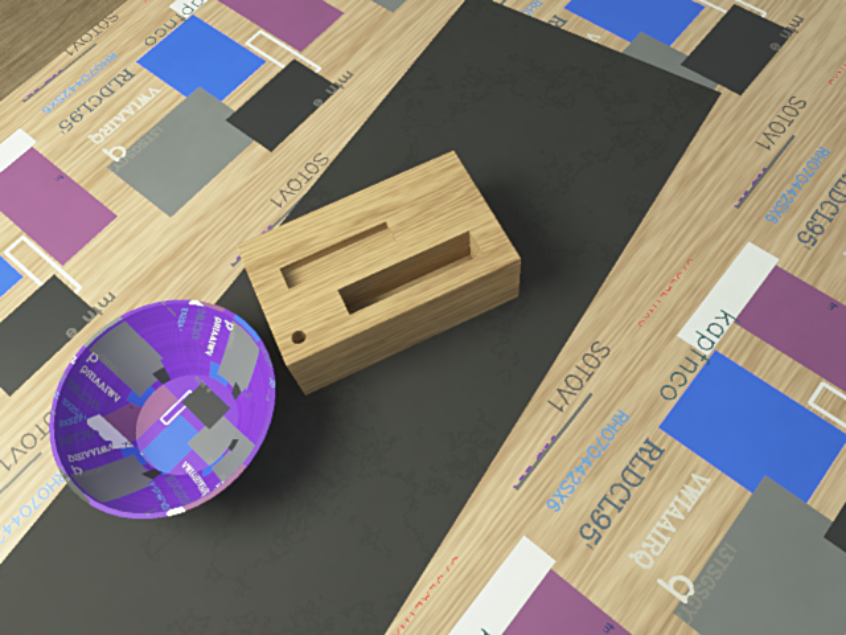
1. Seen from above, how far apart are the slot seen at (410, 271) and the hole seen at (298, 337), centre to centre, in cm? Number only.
8.3
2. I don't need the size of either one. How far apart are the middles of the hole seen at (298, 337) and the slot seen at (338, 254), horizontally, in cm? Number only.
6.3
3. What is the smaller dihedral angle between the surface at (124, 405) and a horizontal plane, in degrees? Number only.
48
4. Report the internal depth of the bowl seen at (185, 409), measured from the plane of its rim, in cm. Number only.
4.3
